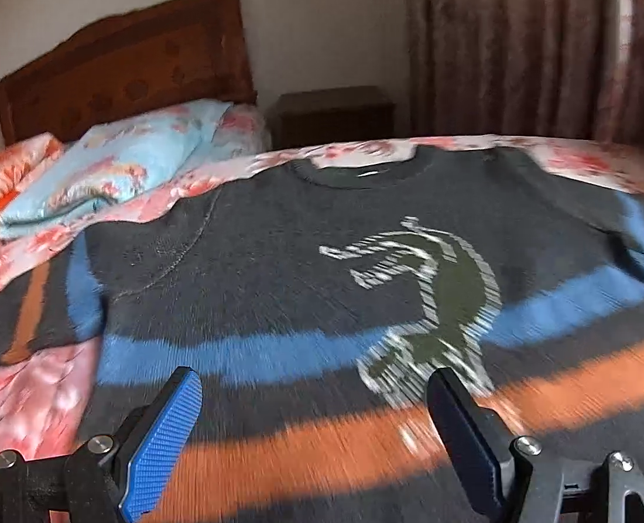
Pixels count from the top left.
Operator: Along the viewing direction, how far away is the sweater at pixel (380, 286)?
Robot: 24.1 cm
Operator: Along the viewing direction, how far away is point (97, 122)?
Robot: 145.1 cm
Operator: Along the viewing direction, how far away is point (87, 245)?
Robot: 28.6 cm
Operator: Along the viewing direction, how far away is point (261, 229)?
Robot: 30.0 cm
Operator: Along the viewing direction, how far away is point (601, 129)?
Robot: 44.6 cm
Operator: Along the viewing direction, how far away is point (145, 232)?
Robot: 30.7 cm
